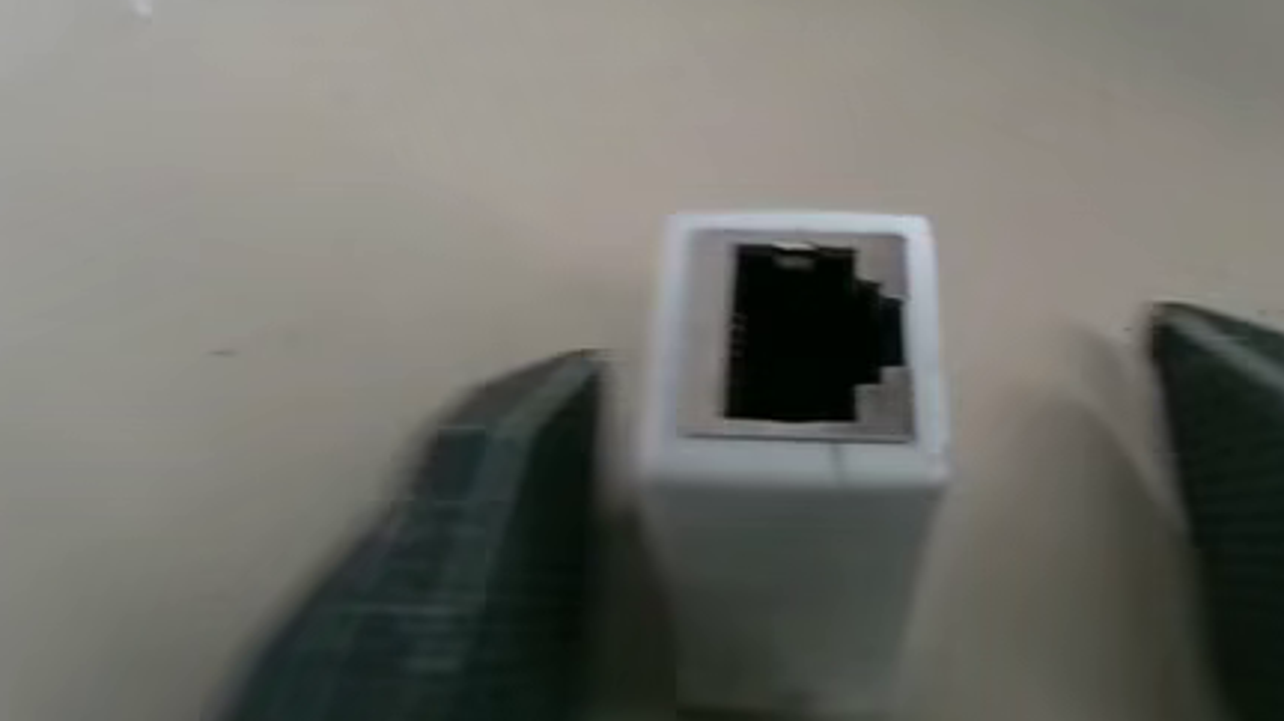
[request] What's the actual width across the white coupler? Report lengths in m.
[reply] 0.018 metres.
[request] Roughly how long would you say the white coupler is? Report lengths in m.
[reply] 0.038 metres.
[request] I'd like the distance from the camera to the white coupler. Report lengths in m.
[reply] 0.073 metres.
